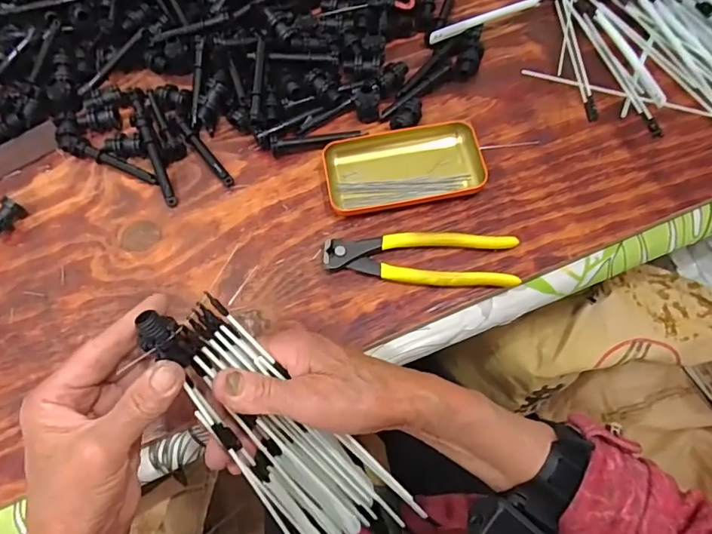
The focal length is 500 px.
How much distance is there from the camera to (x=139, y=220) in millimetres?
470

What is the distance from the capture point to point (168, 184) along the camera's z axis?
0.474m

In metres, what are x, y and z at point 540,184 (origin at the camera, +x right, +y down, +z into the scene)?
(0.174, -0.078, 0.466)

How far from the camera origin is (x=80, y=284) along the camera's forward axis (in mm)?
448

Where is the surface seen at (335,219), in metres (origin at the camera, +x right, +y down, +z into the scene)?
(-0.019, -0.043, 0.457)

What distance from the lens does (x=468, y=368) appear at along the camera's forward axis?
685mm

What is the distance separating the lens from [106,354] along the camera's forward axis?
286 mm

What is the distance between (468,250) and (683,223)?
21.8 centimetres

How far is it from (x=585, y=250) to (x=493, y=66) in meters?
0.224

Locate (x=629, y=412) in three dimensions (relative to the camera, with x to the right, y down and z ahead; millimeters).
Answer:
(454, 241, 822)

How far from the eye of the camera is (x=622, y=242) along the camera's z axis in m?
0.461

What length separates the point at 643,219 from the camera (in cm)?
44.6

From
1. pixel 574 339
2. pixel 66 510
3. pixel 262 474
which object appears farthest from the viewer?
pixel 574 339

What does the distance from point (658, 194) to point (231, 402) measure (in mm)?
414

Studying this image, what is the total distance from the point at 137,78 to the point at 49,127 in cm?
10.5

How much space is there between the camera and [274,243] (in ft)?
1.486

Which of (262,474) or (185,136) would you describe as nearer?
(262,474)

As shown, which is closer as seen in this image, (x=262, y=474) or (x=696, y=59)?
(x=262, y=474)

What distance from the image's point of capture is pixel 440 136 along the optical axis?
18.85 inches

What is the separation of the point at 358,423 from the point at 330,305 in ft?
0.475

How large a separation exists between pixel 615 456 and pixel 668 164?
0.292 m

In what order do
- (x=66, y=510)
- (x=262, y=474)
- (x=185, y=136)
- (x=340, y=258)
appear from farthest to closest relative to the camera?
(x=185, y=136) → (x=340, y=258) → (x=262, y=474) → (x=66, y=510)
